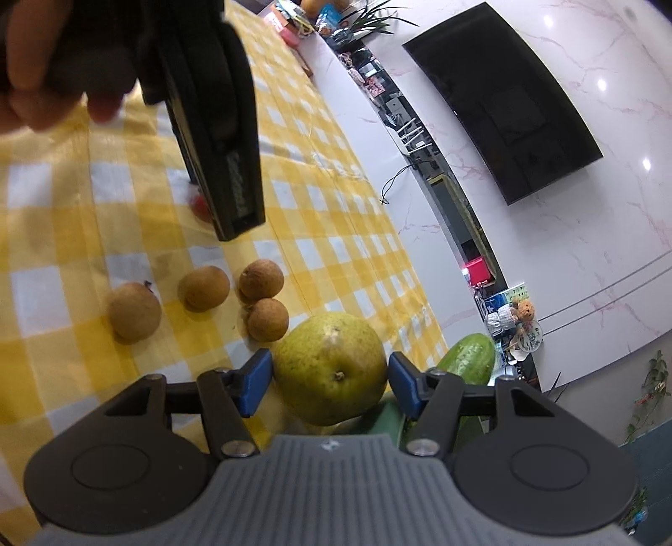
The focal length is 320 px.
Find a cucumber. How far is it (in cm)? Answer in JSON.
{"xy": [470, 359], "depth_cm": 17.5}
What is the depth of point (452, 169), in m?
1.704
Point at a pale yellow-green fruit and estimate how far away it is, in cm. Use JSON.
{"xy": [330, 366], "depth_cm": 12.5}
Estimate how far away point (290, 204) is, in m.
0.291
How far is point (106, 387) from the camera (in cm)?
10.8
